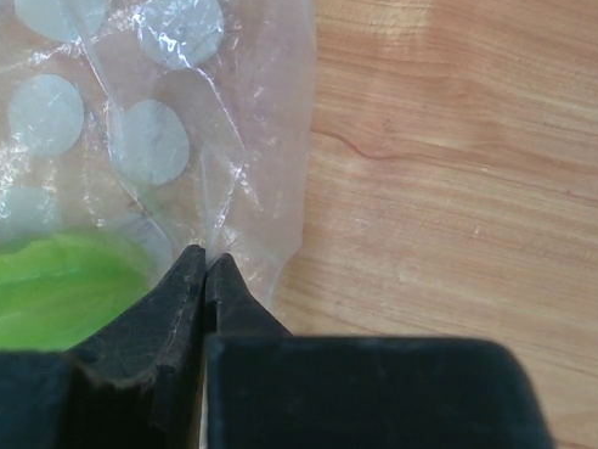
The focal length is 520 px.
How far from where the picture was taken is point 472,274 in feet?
0.612

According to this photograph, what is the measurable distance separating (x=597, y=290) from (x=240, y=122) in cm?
13.1

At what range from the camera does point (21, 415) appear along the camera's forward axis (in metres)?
0.030

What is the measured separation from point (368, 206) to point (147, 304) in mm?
101

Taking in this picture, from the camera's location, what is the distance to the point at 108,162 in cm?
17.3

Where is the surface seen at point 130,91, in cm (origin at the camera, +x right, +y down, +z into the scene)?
(-5.7, -4.5, 16.8)

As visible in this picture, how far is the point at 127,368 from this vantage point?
0.225 ft

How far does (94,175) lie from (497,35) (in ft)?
0.467

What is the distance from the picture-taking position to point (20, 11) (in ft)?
0.536

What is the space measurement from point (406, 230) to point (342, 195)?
25mm

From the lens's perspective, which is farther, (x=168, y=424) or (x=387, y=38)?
(x=387, y=38)

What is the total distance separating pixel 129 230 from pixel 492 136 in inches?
4.95

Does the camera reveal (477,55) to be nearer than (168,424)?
No

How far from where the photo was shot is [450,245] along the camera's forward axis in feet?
0.607

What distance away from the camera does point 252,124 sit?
0.173m

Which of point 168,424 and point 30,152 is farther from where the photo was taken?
point 30,152

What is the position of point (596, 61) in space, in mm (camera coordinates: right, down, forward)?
(94, -53, 177)

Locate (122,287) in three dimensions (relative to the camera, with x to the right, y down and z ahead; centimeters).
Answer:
(-5.7, 2.1, 16.4)

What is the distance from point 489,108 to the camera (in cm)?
17.9

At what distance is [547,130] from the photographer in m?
0.180

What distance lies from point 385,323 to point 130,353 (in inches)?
4.97
